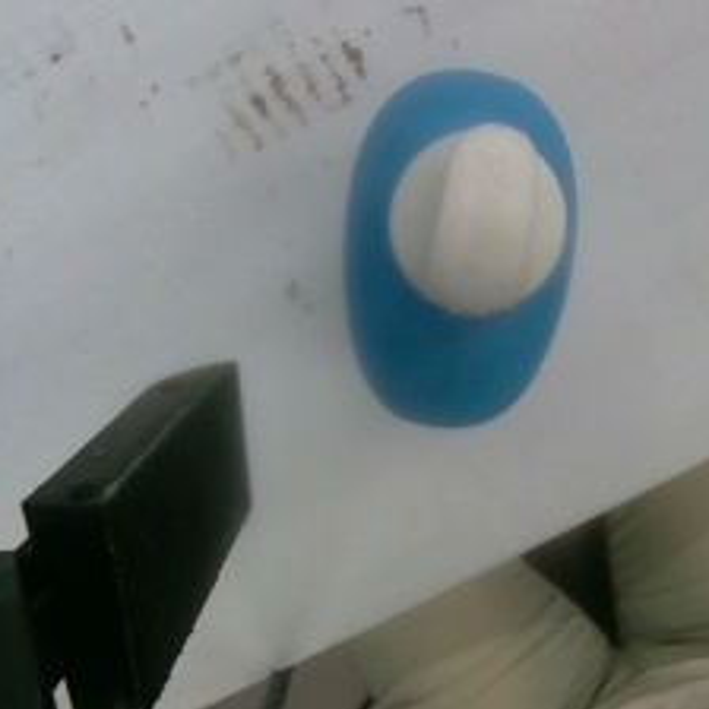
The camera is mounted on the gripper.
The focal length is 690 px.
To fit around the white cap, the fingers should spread 3.2 centimetres.
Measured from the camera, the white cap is 12.0 centimetres away.
